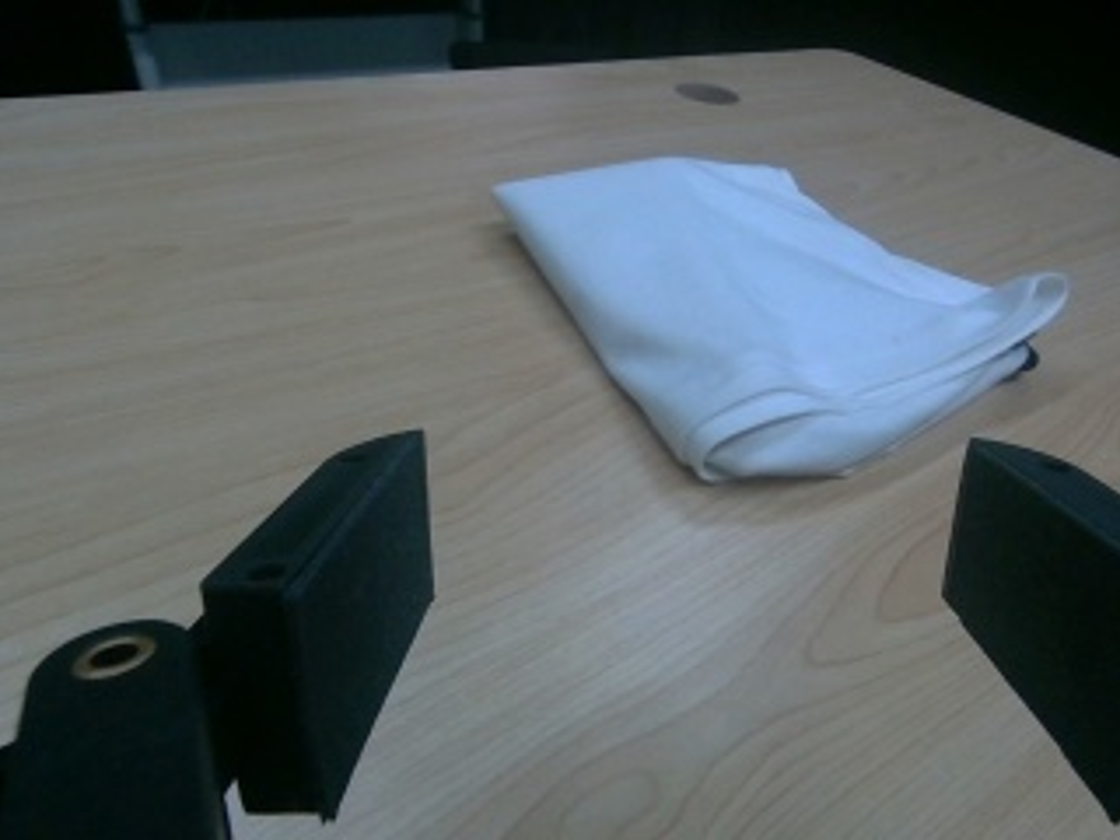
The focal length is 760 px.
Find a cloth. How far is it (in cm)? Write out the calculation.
Position in the image: (768, 306)
Endpoints: (518, 239), (956, 405)
Span in pixels = sqrt((956 - 518)**2 + (405 - 239)**2) = 468 px
True span ~ 18.6 cm
Depth = focal length * true span / span in pixels = 760 * 18.6 / 468 = 30.2 cm
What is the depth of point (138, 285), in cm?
28.8
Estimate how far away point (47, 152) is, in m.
0.362
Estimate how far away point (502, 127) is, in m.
0.464
